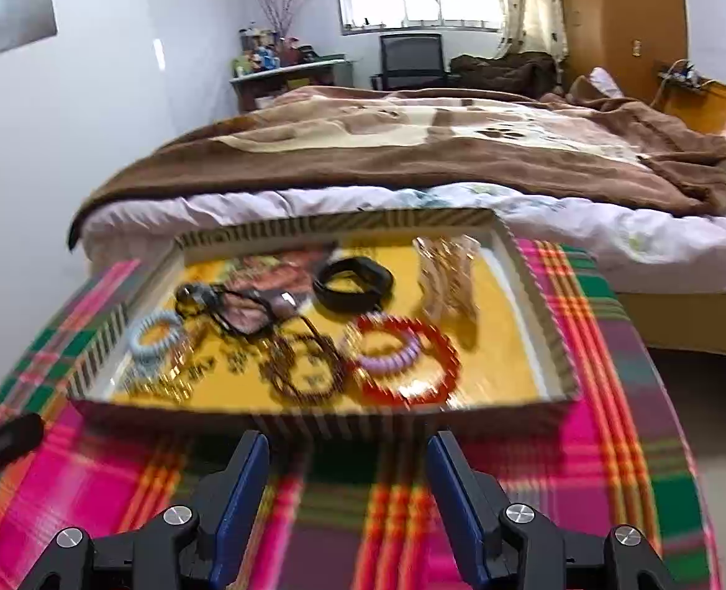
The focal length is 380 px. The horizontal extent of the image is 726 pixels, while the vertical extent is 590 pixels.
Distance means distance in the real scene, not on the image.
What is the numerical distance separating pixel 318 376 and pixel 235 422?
66 mm

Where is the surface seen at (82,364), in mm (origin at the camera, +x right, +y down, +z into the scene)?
(-205, 44, 222)

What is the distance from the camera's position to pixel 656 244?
503mm

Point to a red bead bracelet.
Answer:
(410, 363)

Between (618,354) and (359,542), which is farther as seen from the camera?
(618,354)

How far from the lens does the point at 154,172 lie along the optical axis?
761mm

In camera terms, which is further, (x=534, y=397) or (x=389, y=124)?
(x=389, y=124)

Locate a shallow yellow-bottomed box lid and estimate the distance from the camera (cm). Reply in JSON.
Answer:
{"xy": [322, 418], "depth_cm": 17.9}

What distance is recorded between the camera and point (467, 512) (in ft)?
0.240

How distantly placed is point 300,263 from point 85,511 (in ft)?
0.895

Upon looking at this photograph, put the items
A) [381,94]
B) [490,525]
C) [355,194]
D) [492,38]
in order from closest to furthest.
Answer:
[490,525], [355,194], [381,94], [492,38]

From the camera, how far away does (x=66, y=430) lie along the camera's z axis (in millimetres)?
212

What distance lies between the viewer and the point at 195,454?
19.7 cm

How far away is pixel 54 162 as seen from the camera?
3.525ft

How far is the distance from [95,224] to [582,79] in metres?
2.038

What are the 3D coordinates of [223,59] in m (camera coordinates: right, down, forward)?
(-0.892, -1.614, 2.086)

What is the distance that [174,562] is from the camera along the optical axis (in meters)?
0.053

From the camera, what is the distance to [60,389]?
0.250 meters

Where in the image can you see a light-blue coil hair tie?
[156,337]

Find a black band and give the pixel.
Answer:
[353,285]

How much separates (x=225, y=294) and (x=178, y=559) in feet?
0.903
